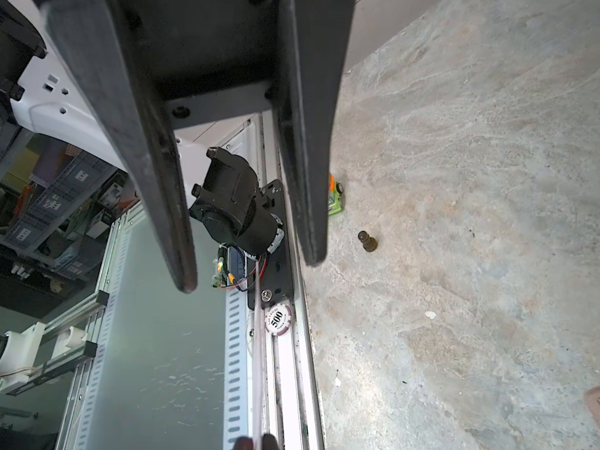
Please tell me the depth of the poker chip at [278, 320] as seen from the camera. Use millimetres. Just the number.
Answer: 425
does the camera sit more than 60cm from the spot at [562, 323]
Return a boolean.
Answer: false
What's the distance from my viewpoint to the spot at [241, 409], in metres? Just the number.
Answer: 0.391
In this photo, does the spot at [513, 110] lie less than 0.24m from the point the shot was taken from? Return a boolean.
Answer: false
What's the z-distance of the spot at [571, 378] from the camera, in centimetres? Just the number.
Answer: 26.7
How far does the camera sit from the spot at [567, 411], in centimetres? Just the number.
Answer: 25.8
